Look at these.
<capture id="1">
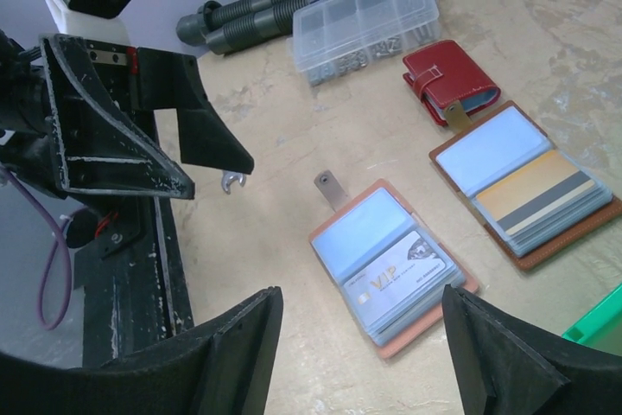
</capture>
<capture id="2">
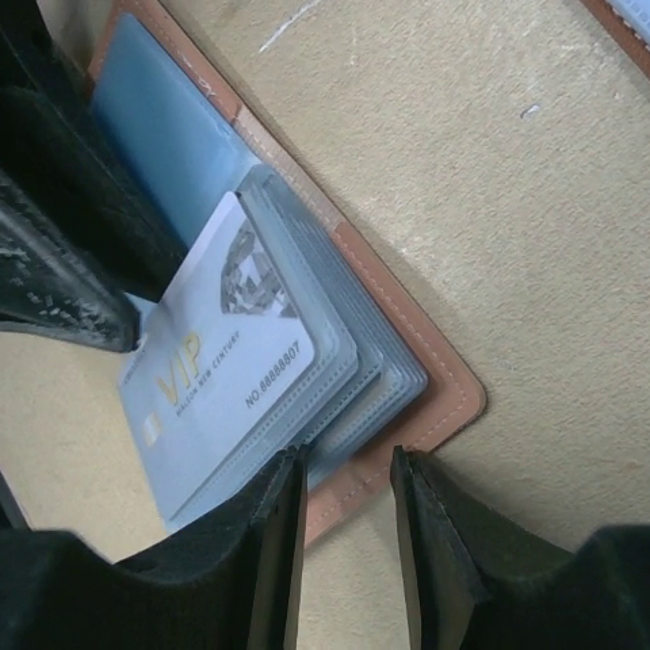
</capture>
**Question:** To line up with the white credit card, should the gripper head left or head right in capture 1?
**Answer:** Right.

